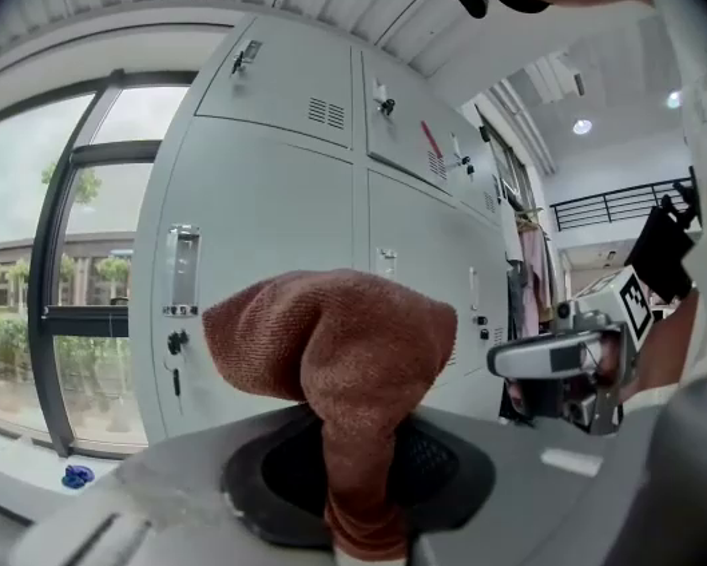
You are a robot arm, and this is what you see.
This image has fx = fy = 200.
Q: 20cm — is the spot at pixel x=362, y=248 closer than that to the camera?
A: Nope.
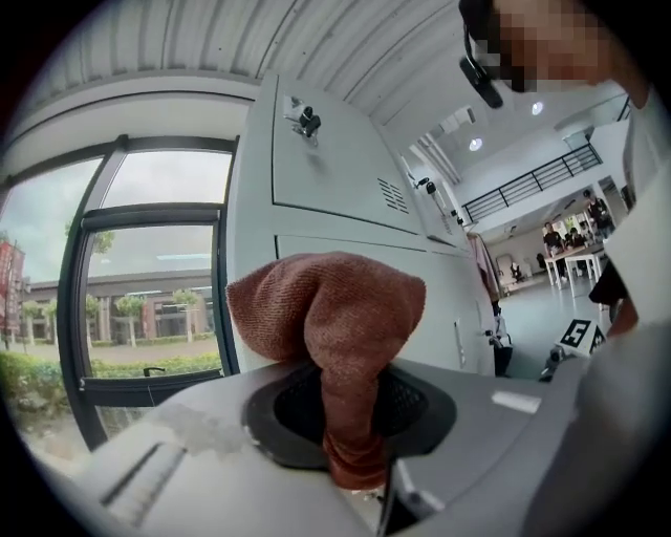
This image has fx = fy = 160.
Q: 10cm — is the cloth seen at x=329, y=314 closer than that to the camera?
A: Yep.
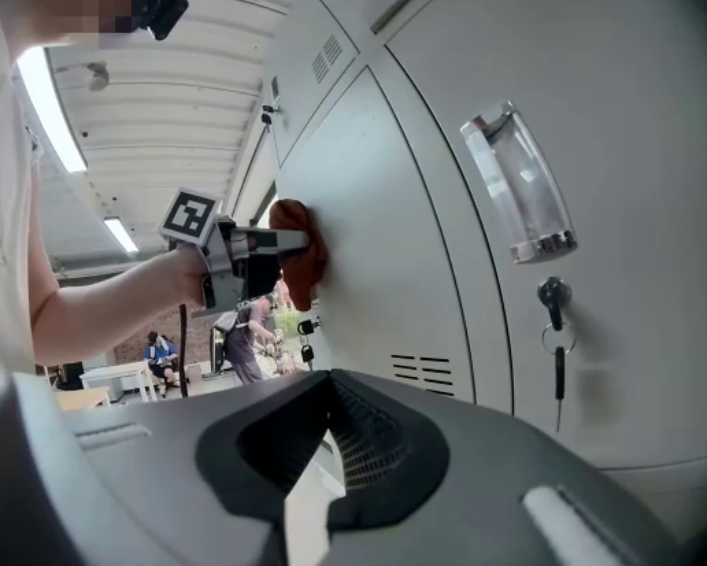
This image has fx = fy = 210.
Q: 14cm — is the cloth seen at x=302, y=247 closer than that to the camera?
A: Nope.
